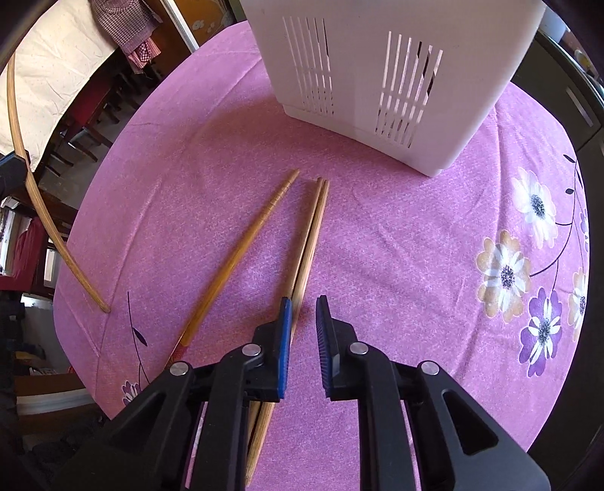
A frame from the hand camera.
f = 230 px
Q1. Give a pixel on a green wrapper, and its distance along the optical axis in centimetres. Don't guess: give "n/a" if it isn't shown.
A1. n/a

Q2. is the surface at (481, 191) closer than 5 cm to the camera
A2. no

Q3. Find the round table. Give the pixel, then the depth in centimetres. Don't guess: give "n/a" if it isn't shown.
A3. (415, 234), 13.3 cm

